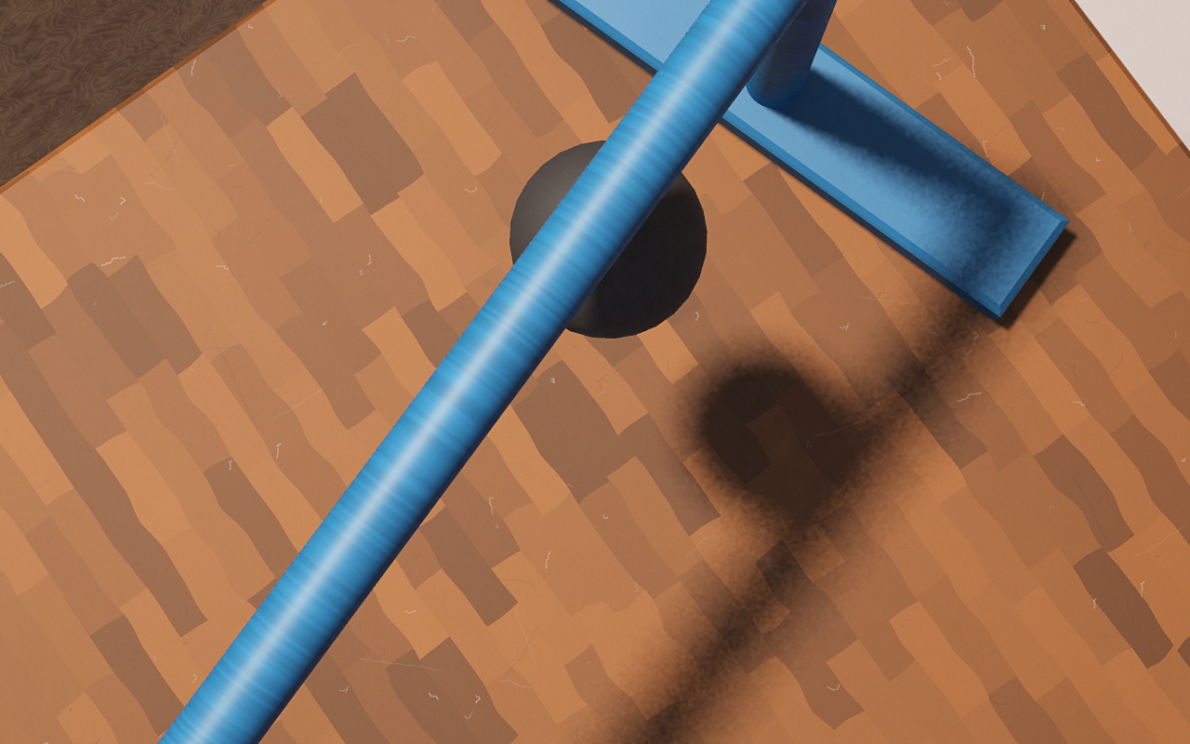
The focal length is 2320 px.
How far apart, point to point, are the spot at pixel (572, 156) and the spot at pixel (867, 149)? Give it in m. A rough figure will do. Return JSON.
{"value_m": 0.14}
Tell me if the spot at pixel (906, 212) is beyond 0.27 m from the camera. Return JSON.
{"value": true}
how far away is the spot at pixel (502, 257) from the camera in this shot
Give it in m. A rough figure will do. Return JSON.
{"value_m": 0.59}
What's the length of the vector from the spot at pixel (1174, 123) to the spot at pixel (906, 212)? Give it in m. A rough figure will do. Return JSON.
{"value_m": 1.03}
